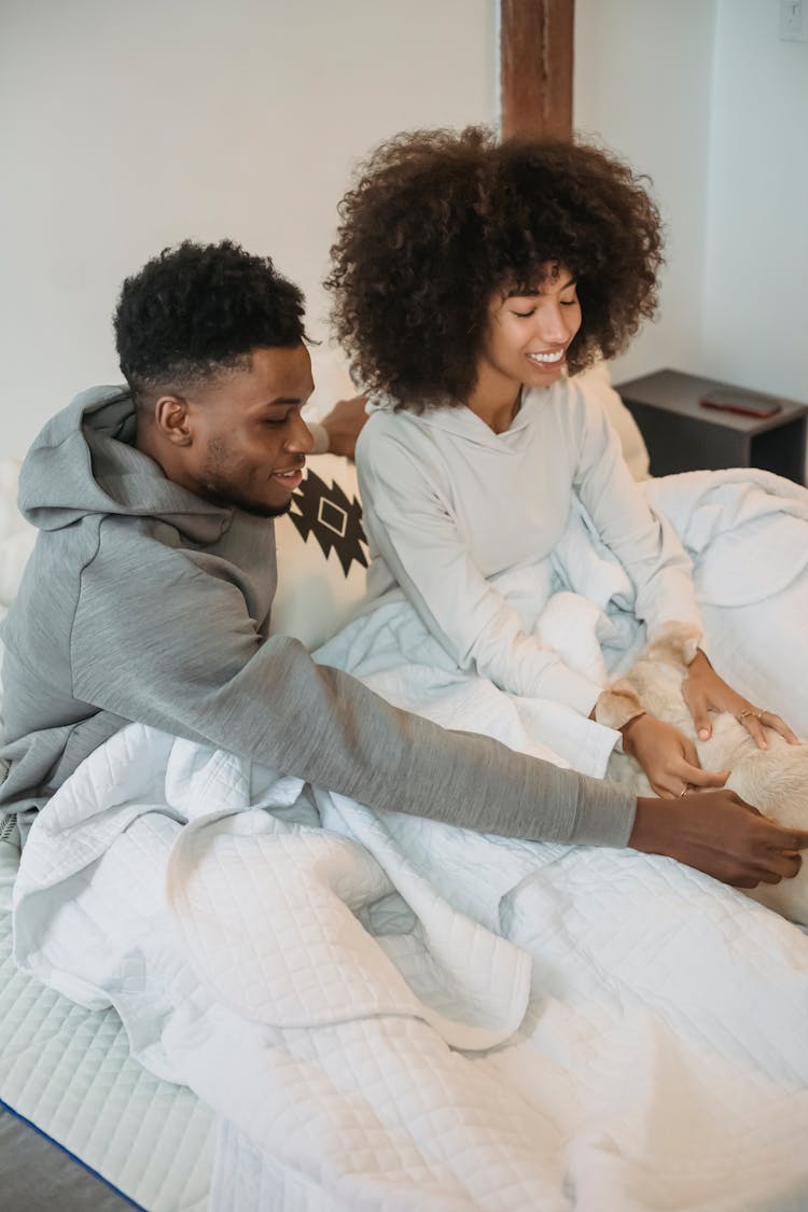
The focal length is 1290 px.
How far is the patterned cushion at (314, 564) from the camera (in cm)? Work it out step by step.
Edge pixels: (326, 455), (316, 648)
Actual size ≈ 26.5 cm
Size in pixels = √((326 - 316)² + (648 - 455)²) = 193 px
Depth = focal length × actual size / size in pixels = 1290 × 26.5 / 193 = 177.1 cm
